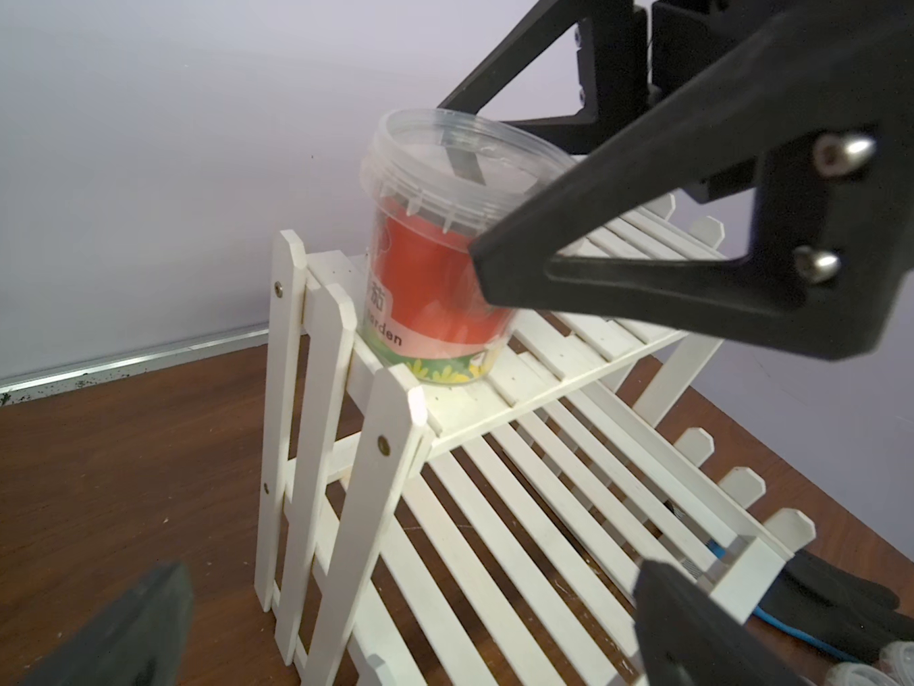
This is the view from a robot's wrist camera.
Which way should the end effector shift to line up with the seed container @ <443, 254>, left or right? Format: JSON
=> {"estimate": "right"}
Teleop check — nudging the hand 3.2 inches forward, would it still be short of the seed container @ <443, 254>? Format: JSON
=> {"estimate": false}
